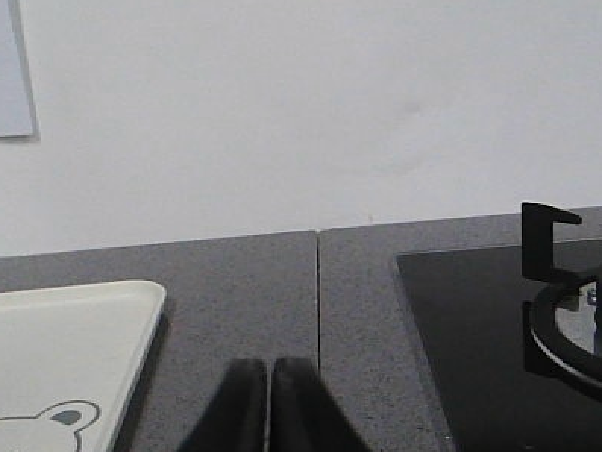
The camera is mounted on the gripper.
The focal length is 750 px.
[request] Tell which is farther away: the tray @ [61, 342] or the spot at pixel [62, 18].
[reply] The spot at pixel [62, 18].
[request] Tell me the distance from the viewpoint to the spot at pixel [234, 184]. Answer in centimetres. No need to be exact.
[reply] Roughly 70 centimeters.
[request] I'd like the distance from the camera to the spot at pixel [50, 134]. Answer in centimetres. No need to be exact.
[reply] Roughly 68 centimeters.
[request] Can you tell how far the spot at pixel [413, 431] is from the camera in centimetres? No need to be exact.
[reply] Roughly 37 centimeters.
[request] From this vantage point, how far off is the spot at pixel [140, 164] in centimetres? No need to be exact.
[reply] Roughly 69 centimeters.
